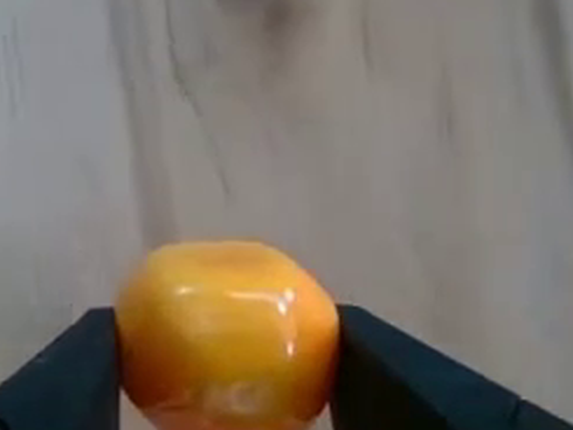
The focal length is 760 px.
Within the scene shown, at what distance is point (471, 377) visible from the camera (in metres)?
0.086

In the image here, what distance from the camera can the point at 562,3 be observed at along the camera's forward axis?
0.515 ft

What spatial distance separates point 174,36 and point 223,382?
76mm

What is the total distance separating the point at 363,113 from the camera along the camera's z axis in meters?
0.150

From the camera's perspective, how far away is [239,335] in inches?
3.89

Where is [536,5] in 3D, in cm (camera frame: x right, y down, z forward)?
(4.8, -4.1, 15.6)

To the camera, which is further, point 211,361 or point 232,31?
point 232,31

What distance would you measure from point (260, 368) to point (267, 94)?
0.213 ft

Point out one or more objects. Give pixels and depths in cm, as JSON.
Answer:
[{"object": "small orange fruit", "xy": [228, 344], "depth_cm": 9.8}]

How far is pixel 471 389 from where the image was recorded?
82 millimetres

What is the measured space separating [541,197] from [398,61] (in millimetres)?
37

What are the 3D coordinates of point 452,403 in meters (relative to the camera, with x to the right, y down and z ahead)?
(0.016, 0.018, 0.078)

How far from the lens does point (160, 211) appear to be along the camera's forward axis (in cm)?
14.3

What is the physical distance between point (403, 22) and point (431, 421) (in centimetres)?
9.6

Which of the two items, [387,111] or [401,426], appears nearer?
[401,426]

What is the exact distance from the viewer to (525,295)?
14.8cm

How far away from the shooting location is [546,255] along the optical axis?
0.149m
